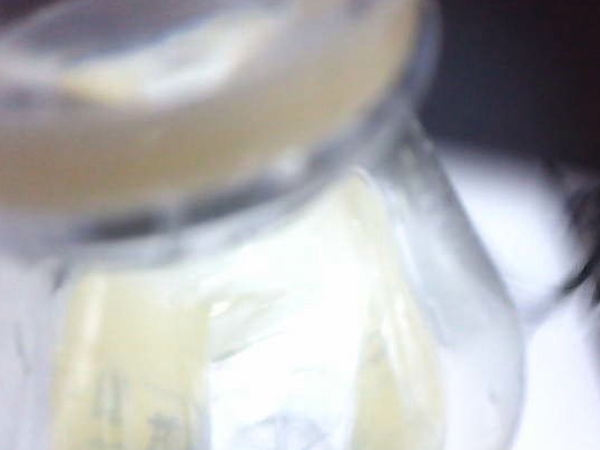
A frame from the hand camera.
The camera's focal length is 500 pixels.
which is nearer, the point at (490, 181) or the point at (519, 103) The point at (519, 103) is in front.
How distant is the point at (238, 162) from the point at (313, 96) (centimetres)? It's about 6.8 centimetres.
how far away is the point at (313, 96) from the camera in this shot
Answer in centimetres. Close to 34.3 centimetres.
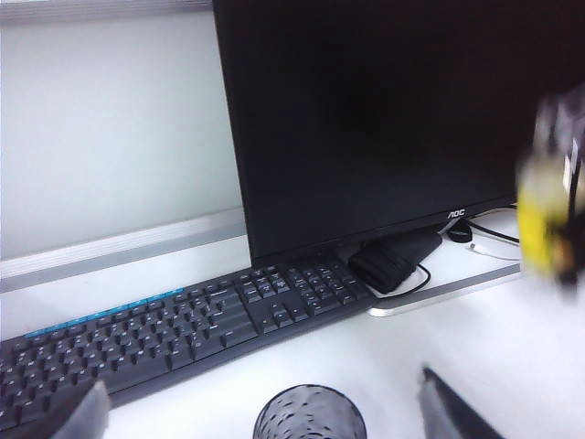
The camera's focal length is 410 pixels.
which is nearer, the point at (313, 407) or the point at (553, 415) The point at (313, 407) is in front.
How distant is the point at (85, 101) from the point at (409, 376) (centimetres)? It's about 44.0 centimetres.
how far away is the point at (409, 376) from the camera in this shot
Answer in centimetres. Close to 43.4 centimetres.
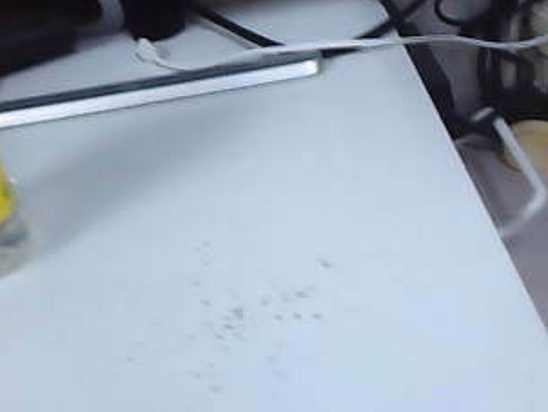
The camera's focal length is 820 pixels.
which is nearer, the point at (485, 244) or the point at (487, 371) The point at (487, 371) is in front.
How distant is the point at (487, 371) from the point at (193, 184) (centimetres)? It's about 17.1 centimetres.
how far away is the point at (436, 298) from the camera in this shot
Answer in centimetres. Close to 27.9 centimetres.
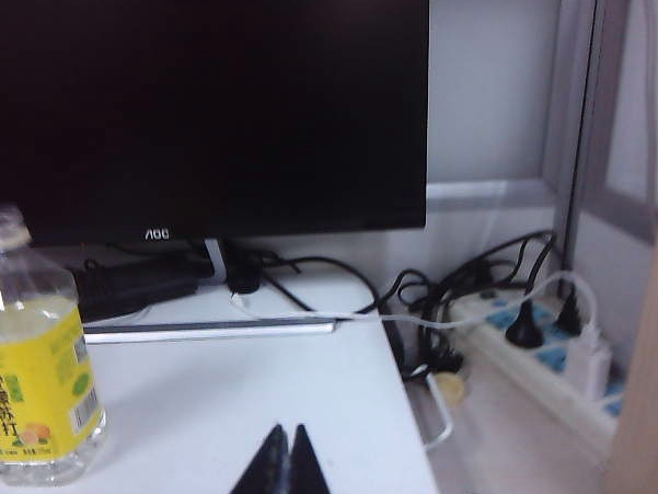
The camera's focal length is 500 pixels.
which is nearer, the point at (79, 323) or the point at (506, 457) The point at (79, 323) is in front.
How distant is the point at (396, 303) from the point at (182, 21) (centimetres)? It's about 38.4 centimetres.
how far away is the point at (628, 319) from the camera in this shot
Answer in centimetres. Close to 53.8 centimetres.
